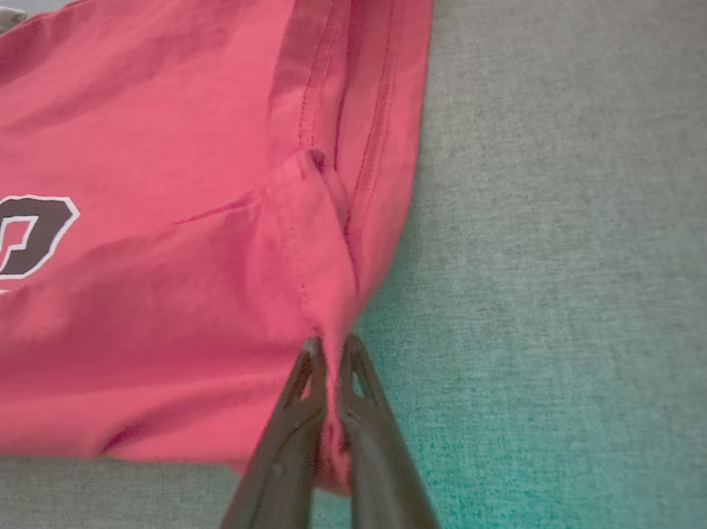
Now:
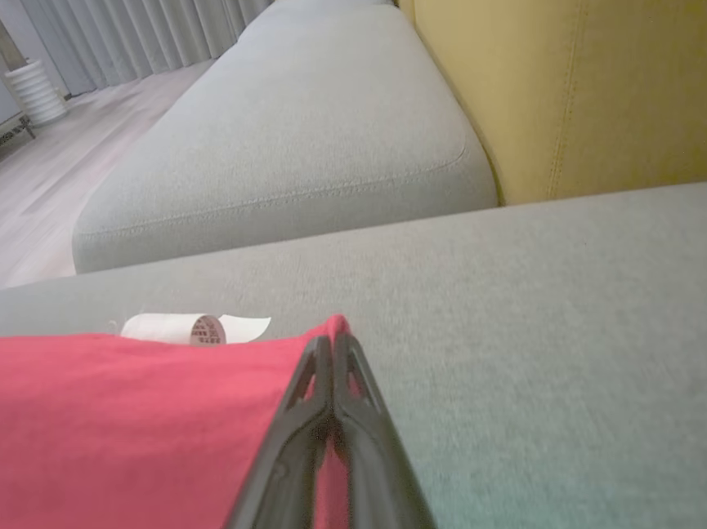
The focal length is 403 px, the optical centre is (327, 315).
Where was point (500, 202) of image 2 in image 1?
out of view
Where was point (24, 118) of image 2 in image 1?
out of view
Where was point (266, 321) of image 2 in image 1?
out of view
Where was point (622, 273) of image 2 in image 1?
out of view
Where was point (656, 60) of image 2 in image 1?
out of view
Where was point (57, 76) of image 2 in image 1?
out of view
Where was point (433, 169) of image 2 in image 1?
out of view
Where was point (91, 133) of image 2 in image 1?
out of view
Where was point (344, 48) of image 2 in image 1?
out of view
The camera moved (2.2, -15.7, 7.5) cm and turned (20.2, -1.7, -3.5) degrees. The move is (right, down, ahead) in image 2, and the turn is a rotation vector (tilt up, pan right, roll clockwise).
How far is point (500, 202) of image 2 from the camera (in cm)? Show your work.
Match in image 1: out of view, so can't triangulate
Depth by eye ≈ 47.5 cm
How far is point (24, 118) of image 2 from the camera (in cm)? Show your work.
Match in image 1: out of view, so can't triangulate
Depth by eye ≈ 256.3 cm
